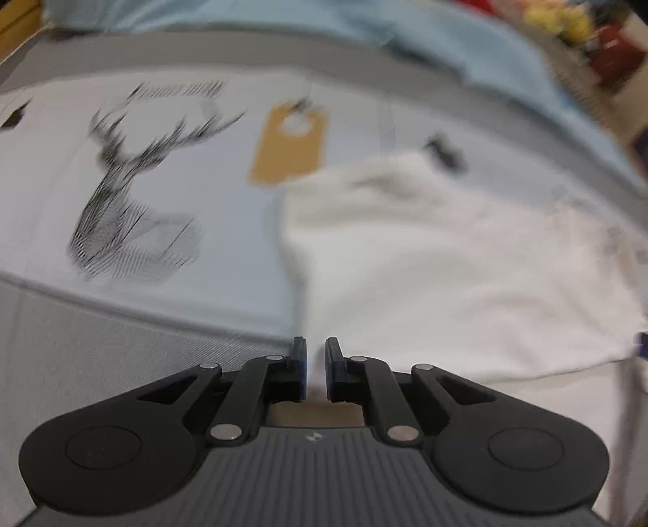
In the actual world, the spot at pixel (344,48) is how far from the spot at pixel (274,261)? 41.6 centimeters
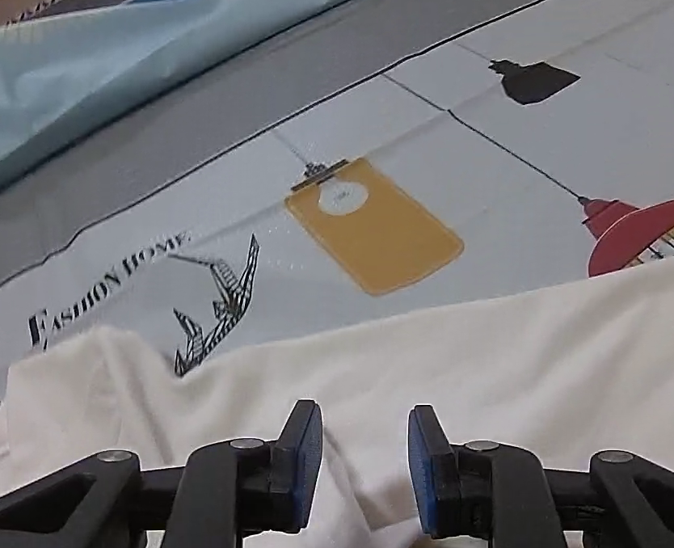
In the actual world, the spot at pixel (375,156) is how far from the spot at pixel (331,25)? 22.9 centimeters
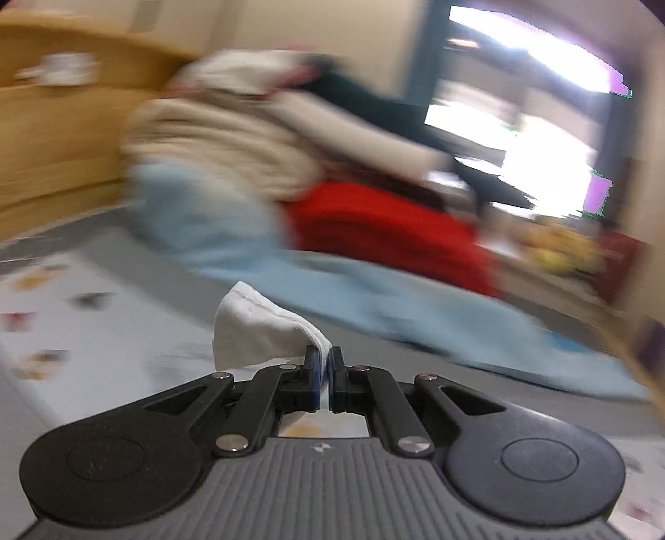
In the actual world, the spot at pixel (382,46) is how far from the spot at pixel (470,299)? 116.1 centimeters
